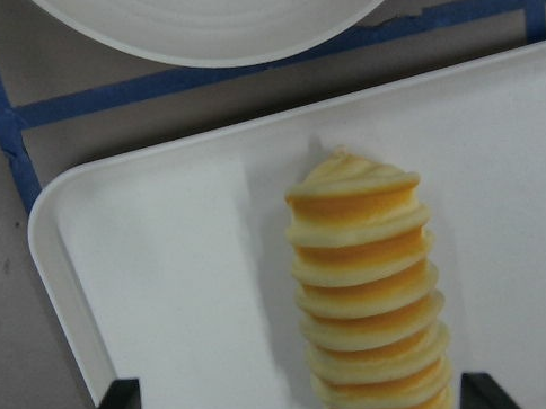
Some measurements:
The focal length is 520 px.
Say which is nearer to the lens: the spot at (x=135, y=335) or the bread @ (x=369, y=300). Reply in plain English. Of the spot at (x=135, y=335) and the bread @ (x=369, y=300), the camera is closer to the bread @ (x=369, y=300).
